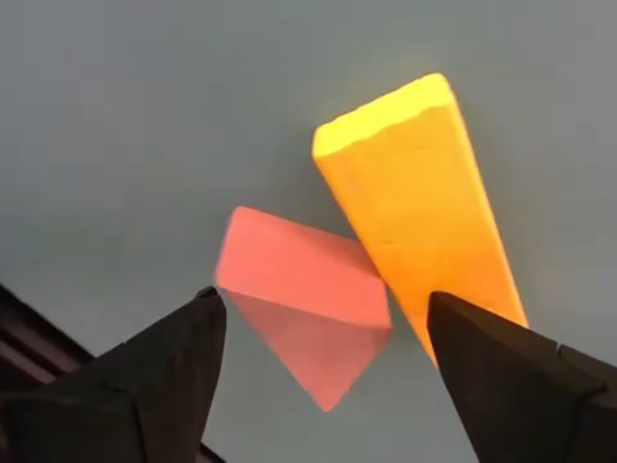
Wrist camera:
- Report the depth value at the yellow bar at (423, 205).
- 9.3 cm
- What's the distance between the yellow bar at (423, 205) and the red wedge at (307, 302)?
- 3.4 cm
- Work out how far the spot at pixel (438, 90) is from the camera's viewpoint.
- 8.2 cm
